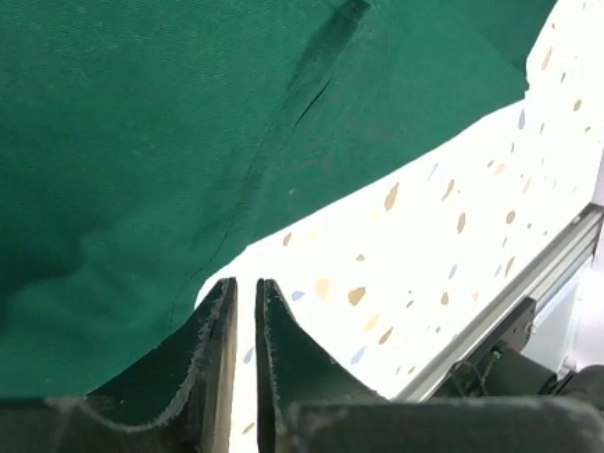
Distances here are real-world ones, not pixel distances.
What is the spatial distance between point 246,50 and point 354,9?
5.2 centimetres

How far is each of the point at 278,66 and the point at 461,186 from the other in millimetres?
259

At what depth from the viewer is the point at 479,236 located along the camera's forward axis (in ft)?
1.562

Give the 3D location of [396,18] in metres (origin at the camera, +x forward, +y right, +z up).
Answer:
(0.282, 0.050, 0.110)

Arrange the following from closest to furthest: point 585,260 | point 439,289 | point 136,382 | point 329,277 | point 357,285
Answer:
point 136,382, point 329,277, point 357,285, point 439,289, point 585,260

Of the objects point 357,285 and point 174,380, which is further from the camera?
point 357,285

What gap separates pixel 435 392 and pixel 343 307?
215 mm

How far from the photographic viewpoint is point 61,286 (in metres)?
0.163

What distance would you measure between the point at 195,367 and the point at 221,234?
11.9cm

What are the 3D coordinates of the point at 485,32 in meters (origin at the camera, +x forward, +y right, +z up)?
(0.357, 0.122, 0.129)

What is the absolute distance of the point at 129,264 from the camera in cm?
17.9

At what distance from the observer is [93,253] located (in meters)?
0.168

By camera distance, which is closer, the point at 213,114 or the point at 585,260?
the point at 213,114

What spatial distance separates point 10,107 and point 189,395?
0.336 ft

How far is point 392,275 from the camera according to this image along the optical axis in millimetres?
388

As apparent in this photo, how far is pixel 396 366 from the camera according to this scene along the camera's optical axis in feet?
1.472

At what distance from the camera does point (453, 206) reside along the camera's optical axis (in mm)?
418

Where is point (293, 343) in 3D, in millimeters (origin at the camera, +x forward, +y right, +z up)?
(98, -2, -21)

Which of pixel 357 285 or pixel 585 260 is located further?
pixel 585 260

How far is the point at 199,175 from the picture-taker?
0.615ft

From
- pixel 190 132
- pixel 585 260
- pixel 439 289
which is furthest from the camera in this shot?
pixel 585 260

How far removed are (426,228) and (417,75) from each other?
0.442ft

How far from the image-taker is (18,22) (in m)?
0.130
